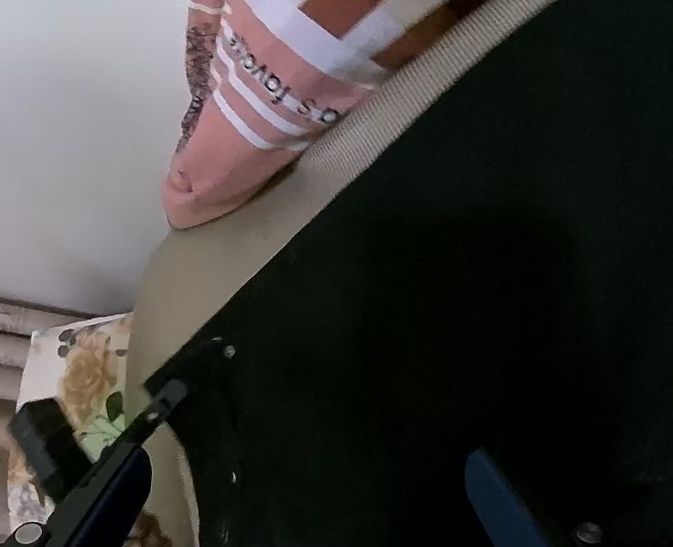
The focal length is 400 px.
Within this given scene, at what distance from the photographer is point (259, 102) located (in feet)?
0.84

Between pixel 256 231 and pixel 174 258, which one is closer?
pixel 256 231

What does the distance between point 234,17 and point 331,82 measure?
0.337 ft

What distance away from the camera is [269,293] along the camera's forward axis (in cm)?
29.7

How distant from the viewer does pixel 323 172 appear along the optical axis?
0.29 m

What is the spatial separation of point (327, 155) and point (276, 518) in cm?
25.0

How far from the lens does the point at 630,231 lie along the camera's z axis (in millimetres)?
124

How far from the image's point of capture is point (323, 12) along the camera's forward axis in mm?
201

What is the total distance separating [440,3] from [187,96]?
380 mm

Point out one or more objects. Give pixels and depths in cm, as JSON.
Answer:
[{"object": "pants", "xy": [507, 315], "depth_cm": 16.0}, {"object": "floral cloth", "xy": [81, 374], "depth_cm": 61.9}]

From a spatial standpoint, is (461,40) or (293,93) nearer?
(461,40)

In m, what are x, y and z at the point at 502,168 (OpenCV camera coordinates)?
(0.077, -0.051, 0.175)

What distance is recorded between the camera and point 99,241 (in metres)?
0.71

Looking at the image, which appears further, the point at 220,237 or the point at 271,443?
the point at 220,237

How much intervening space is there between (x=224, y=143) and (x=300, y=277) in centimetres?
12.1

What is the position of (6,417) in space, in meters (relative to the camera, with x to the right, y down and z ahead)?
(-0.820, 0.325, 0.711)

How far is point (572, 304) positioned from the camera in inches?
5.48

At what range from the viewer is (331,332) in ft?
0.77
